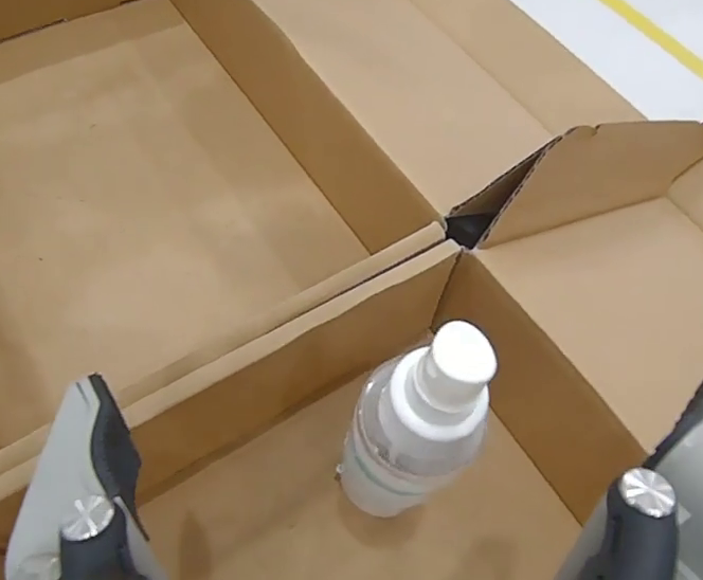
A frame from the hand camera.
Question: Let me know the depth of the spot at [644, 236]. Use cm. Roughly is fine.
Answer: 28 centimeters

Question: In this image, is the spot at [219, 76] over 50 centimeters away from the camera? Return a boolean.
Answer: false

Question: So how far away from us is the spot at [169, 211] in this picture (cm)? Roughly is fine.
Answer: 30 centimeters

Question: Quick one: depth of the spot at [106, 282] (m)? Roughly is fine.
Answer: 0.27 meters

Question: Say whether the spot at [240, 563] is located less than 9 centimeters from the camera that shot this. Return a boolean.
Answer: false

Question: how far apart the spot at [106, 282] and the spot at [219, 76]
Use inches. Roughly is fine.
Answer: 7 inches

